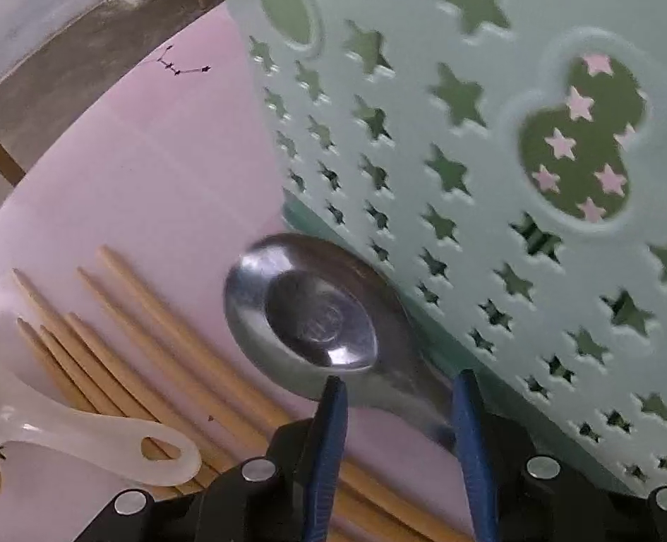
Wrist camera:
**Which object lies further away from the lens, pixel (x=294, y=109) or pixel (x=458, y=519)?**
Pixel (x=458, y=519) lies farther out.

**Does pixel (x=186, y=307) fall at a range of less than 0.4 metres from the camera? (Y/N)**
Y

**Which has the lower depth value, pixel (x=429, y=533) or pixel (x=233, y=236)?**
Pixel (x=429, y=533), it seems.

